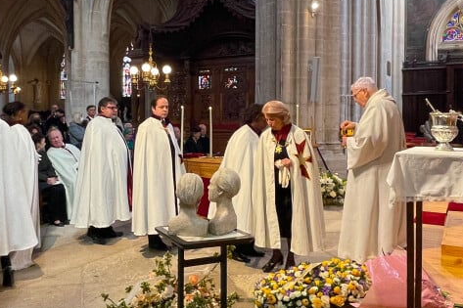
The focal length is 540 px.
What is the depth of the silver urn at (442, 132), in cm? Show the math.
Edges: (444, 112), (444, 150)
Actual span ≈ 22.4 cm
Apparent span = 150 - 112 = 38 px
Distance from the camera = focal length × actual span / apparent span = 540 × 22.4 / 38 = 318.3 cm
